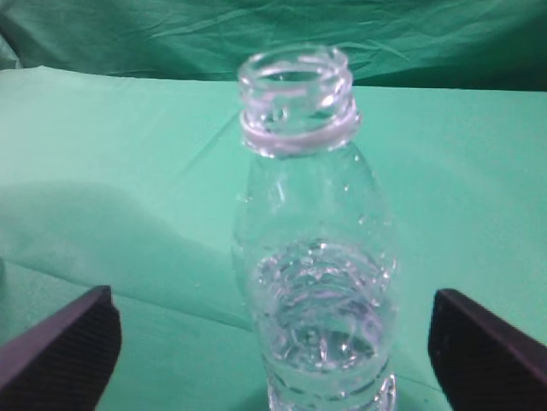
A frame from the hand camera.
Point (410, 265) vs point (349, 155), which is nearer the lens? Tell me briefly.
Answer: Of point (410, 265) and point (349, 155), nearest the camera position is point (410, 265).
Find which of point (527, 102) and point (164, 236) lies farther from the camera. Tell me briefly.
Answer: Measured from the camera, the farther of point (527, 102) and point (164, 236) is point (527, 102).
please estimate depth for point (173, 175)
Measure in centimetres. Roughly is fine. Tell me briefly.
Answer: The camera is separated from point (173, 175) by 41 cm.
In the actual world, point (349, 155) is how far from point (410, 265)? Measure in centimetres. Roughly is fine. Tell me briefly.
Answer: distance from point (349, 155) to point (410, 265) is roughly 14 cm
What is the depth value of point (190, 182)? Measure in centimetres. Roughly is fine. Tell me briefly.
Answer: Point (190, 182) has a depth from the camera of 40 cm.
